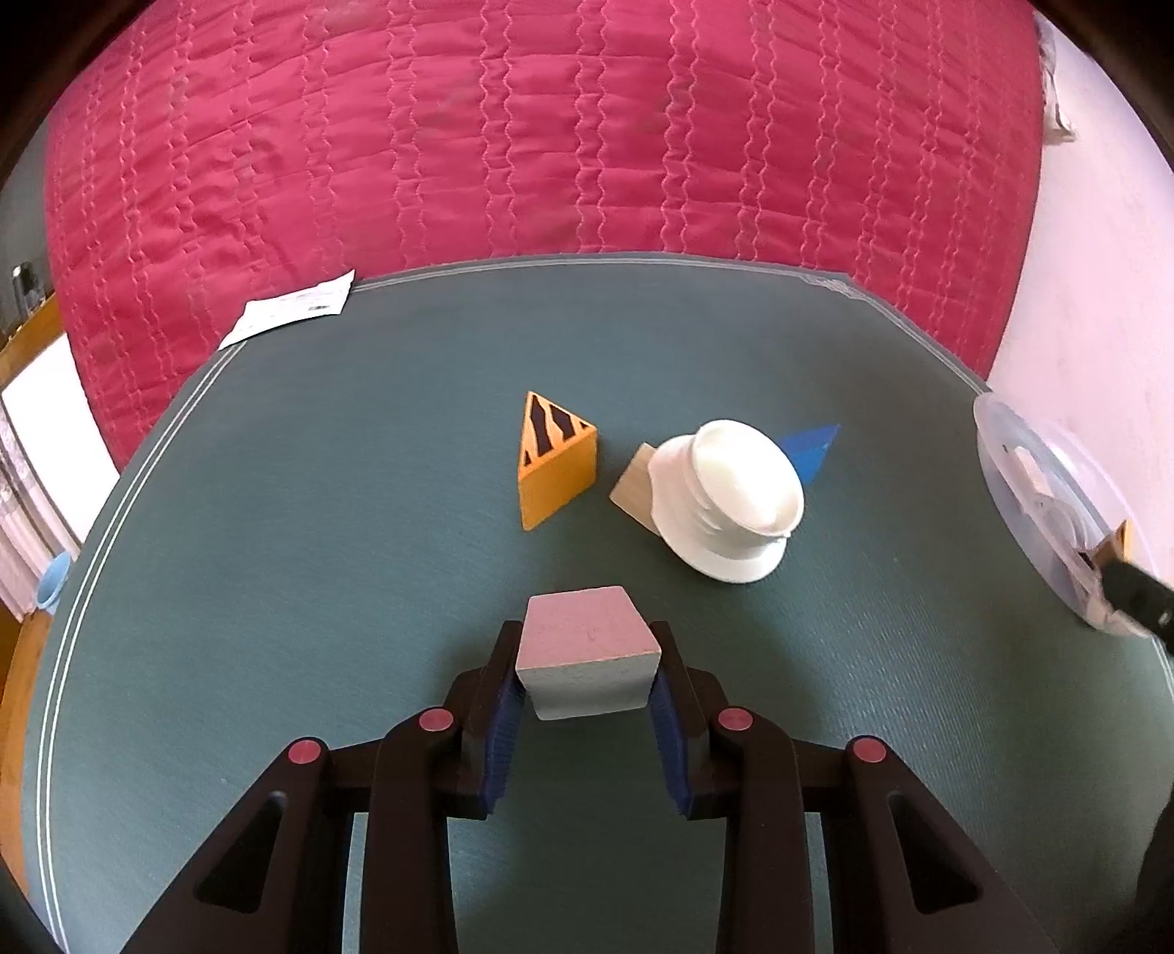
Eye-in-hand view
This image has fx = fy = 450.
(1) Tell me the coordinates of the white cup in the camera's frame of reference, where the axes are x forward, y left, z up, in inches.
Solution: (5.8, -1.8, 0.3)
